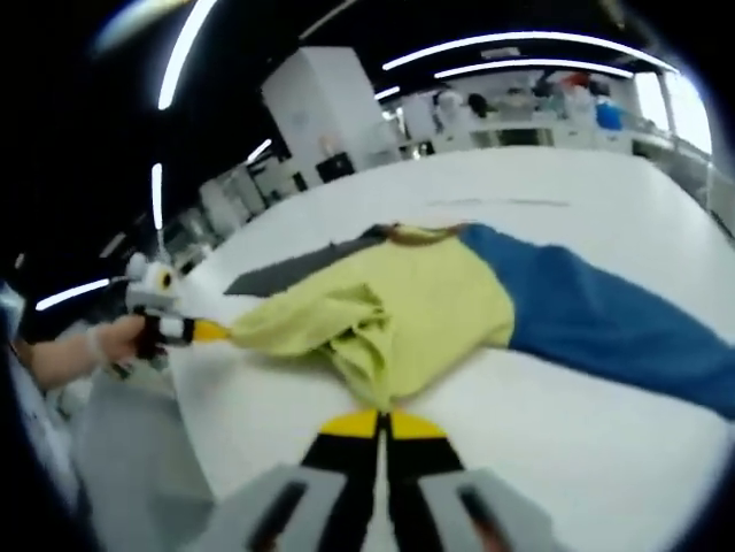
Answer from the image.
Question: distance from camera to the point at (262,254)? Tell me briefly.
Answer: Around 65.3 centimeters.

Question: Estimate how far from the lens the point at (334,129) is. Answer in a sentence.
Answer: It's about 227.1 centimeters away.

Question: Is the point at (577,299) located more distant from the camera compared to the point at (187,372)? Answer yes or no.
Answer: No

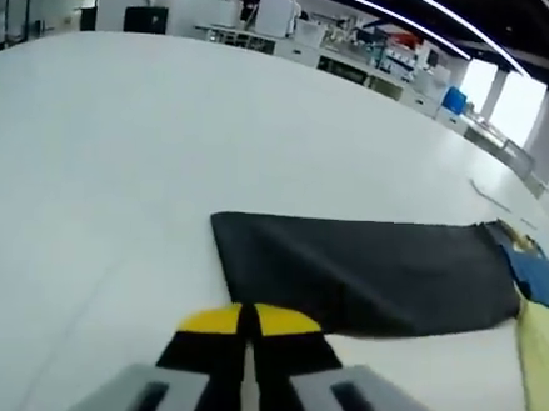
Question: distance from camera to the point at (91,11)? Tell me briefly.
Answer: Around 172.2 centimeters.

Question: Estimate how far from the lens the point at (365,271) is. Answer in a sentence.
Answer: It's about 17.3 centimeters away.

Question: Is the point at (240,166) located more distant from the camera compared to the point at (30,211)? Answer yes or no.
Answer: Yes

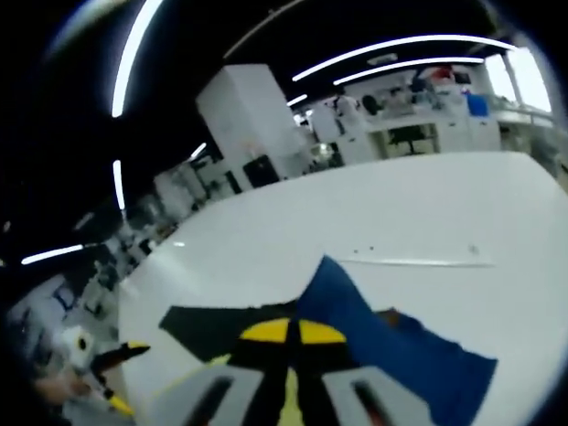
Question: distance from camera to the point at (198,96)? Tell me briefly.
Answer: Around 266.5 centimeters.

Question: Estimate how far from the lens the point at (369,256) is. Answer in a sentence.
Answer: It's about 32.6 centimeters away.

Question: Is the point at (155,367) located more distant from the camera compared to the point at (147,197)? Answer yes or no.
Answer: No

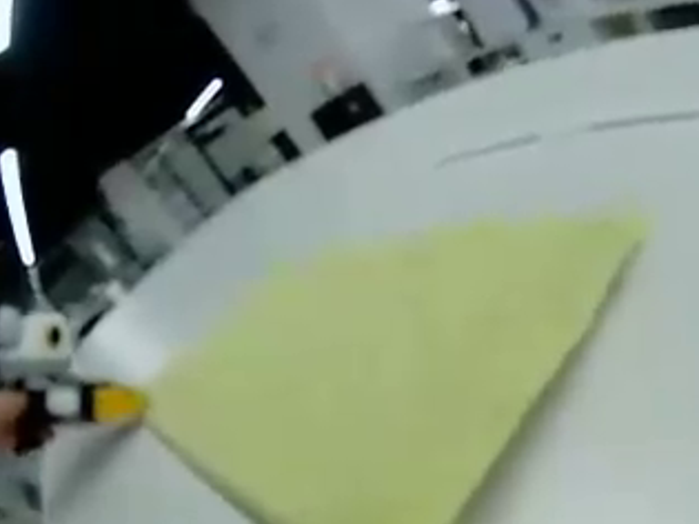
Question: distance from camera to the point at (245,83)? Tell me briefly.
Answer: Around 338.9 centimeters.

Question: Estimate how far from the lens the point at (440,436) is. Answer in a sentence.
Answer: It's about 14.9 centimeters away.

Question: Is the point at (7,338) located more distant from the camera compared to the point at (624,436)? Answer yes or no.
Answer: Yes

